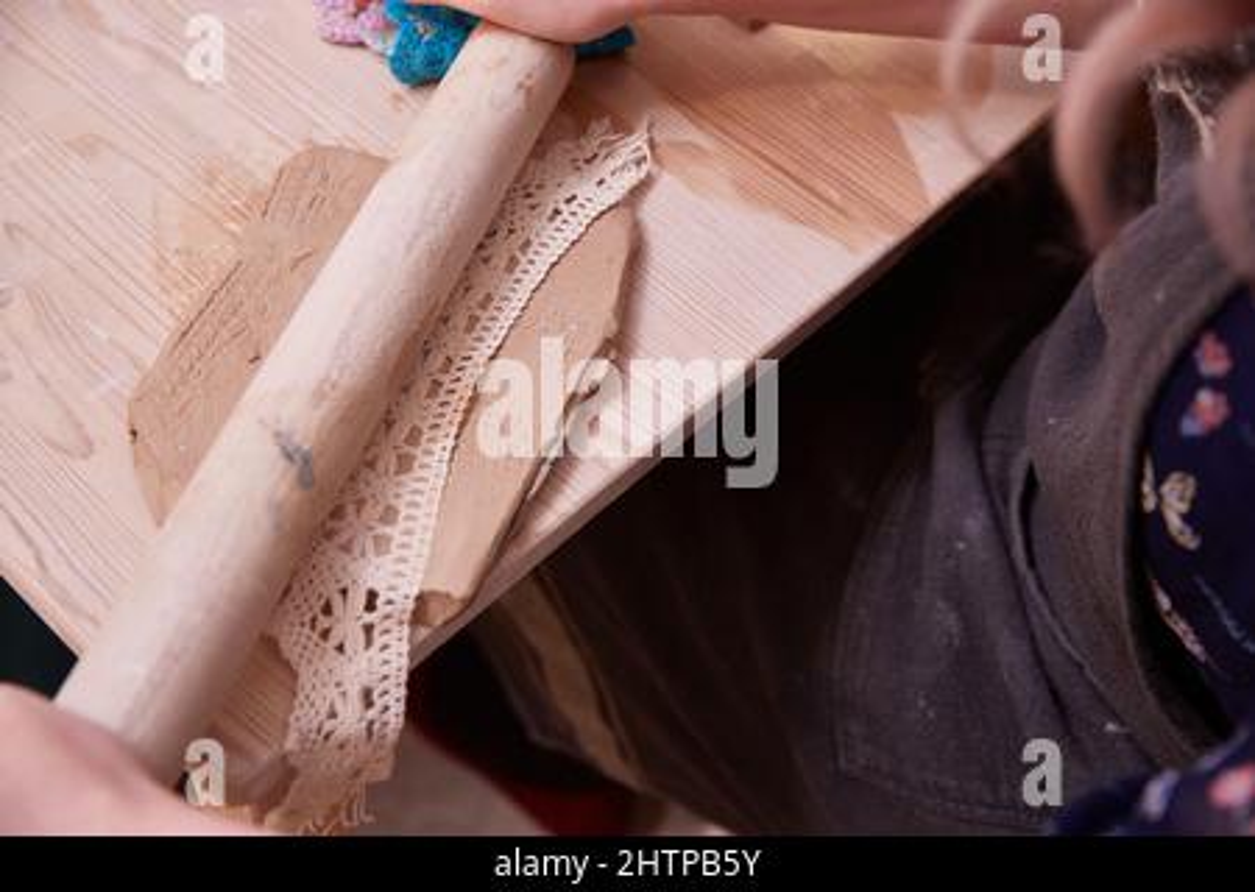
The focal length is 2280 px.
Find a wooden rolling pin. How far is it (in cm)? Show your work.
Position in the image: (316, 405)
Edges: (121, 734), (528, 37)
Size in the image = sqrt((528 - 121)^2 + (734 - 37)^2) = 807 px
Real size: about 31.4 cm
Depth = focal length * real size / size in the image = 2280 * 31.4 / 807 = 88.7 cm
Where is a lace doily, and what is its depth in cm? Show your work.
Position in the image: (408, 494)
Edges: (274, 823), (598, 126)
Size in the image = sqrt((598 - 274)^2 + (823 - 126)^2) = 769 px
Real size: about 30.2 cm
Depth = focal length * real size / size in the image = 2280 * 30.2 / 769 = 89.5 cm
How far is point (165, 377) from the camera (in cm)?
92.4
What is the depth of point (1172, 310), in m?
0.881
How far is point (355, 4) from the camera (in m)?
1.010
